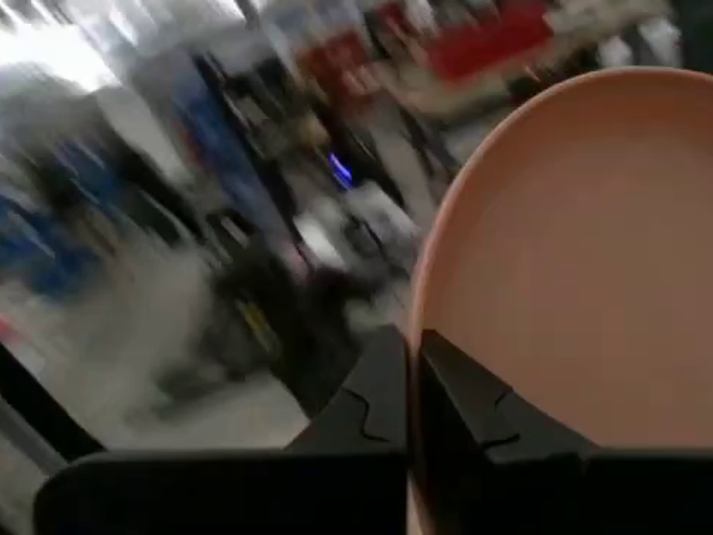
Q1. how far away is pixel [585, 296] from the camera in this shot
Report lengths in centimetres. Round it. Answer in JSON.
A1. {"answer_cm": 15}

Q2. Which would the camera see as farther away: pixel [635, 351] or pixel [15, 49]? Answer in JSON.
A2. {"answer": "pixel [15, 49]"}

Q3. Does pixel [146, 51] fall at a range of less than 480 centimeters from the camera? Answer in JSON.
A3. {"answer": true}

